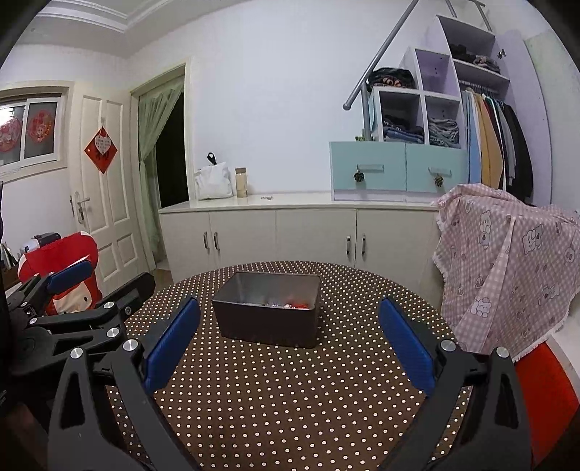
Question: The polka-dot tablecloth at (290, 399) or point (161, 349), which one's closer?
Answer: Point (161, 349).

